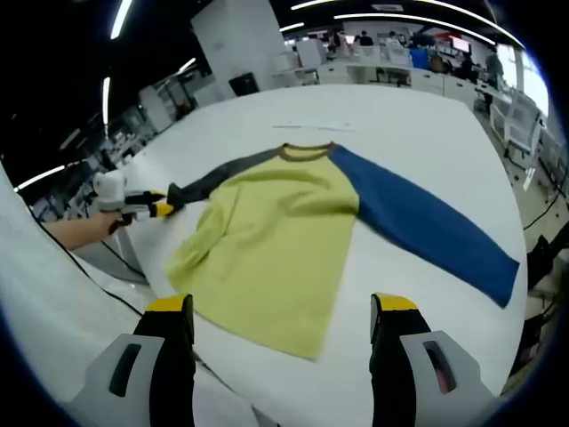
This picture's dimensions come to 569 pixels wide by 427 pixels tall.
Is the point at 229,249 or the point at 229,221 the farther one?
the point at 229,221

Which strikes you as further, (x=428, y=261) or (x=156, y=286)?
(x=156, y=286)

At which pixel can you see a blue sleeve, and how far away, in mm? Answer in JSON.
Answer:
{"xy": [427, 227], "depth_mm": 209}

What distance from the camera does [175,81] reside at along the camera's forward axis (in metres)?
3.61

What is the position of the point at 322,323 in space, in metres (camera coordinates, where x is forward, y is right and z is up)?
(0.183, 0.045, -0.122)

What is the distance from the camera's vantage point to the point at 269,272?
24.4cm

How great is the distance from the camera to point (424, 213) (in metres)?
0.22

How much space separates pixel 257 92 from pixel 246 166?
2741 mm

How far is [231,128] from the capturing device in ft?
2.39

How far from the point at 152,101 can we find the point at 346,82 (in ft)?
16.80

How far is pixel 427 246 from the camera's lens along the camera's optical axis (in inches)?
7.58

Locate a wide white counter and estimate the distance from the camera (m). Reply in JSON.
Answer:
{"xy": [418, 116], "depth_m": 0.424}

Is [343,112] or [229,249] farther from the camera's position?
[343,112]

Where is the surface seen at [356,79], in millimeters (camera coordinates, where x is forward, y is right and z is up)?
(1900, 1003, 1801)

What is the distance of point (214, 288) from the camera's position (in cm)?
24.7

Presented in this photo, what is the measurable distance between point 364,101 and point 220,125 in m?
0.67

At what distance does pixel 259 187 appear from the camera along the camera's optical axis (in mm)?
376

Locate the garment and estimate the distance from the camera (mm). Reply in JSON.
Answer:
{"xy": [276, 240], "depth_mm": 277}

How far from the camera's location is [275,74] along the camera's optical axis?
7.284 feet

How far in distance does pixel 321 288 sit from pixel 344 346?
7.7 cm
